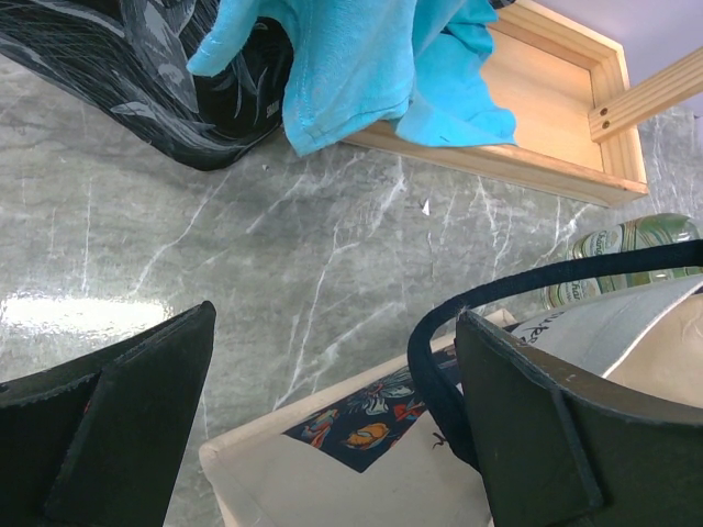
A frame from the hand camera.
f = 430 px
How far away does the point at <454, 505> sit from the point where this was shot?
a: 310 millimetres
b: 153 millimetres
b
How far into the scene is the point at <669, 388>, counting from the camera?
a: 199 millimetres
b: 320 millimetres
b
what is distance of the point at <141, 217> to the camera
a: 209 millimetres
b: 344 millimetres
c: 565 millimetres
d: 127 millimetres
b
